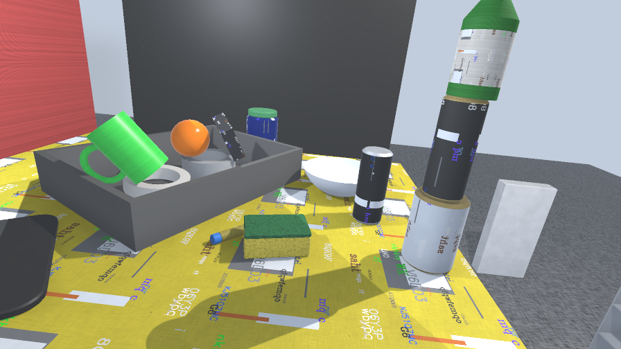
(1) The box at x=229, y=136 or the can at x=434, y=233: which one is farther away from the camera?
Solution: the box
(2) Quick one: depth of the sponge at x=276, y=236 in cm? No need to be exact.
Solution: around 44 cm
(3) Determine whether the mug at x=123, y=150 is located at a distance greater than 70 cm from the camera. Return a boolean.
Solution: false
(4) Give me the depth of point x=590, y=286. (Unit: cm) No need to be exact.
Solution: around 201 cm
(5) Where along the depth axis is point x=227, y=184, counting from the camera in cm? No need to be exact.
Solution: around 55 cm
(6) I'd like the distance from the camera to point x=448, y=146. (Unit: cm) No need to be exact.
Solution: around 39 cm
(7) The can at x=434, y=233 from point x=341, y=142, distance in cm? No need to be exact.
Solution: around 79 cm
